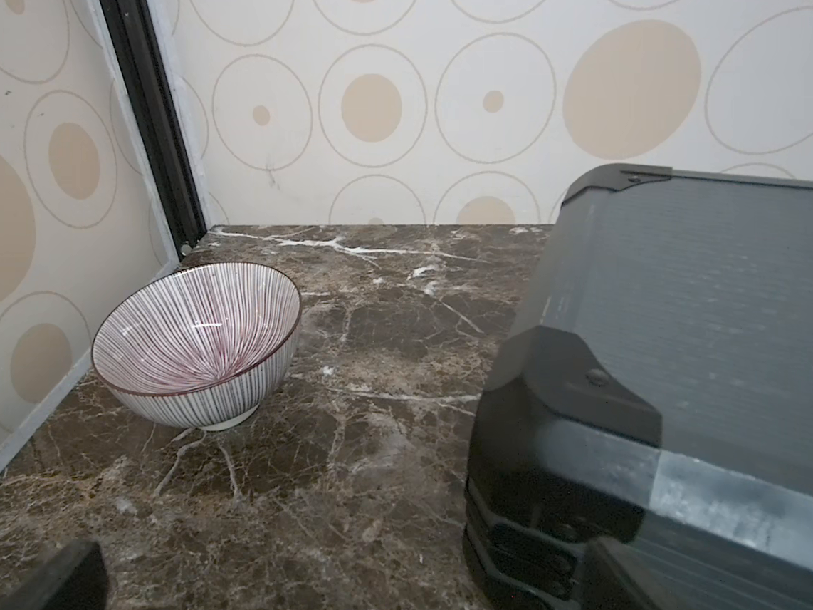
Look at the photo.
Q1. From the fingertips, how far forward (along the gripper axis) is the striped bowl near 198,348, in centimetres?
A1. 20.0 centimetres.

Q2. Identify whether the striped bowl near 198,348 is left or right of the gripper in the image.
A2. Left.

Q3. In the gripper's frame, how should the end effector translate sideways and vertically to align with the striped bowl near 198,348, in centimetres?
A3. Left: 9.2 centimetres and down: 8.1 centimetres.

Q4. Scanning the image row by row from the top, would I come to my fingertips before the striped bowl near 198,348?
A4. No.

